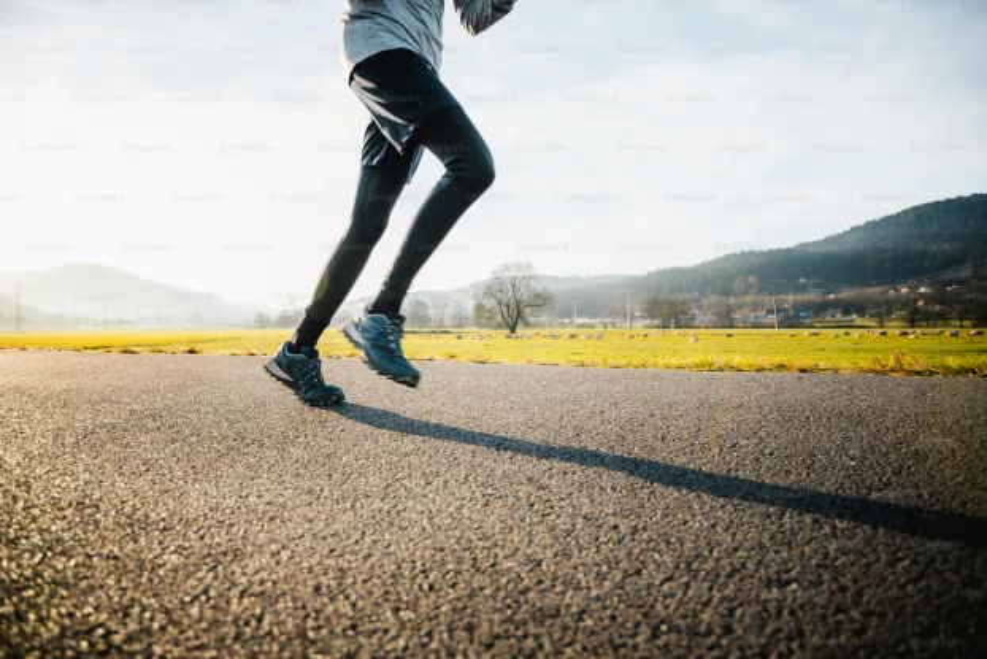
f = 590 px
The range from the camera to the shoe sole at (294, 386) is 2.03 m.
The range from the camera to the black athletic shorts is 1.70 m.
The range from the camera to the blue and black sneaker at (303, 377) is 2.02 m.
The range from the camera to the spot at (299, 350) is 2.04 m.
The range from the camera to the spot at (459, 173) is 1.74 m.
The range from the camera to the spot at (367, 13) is 1.78 m.
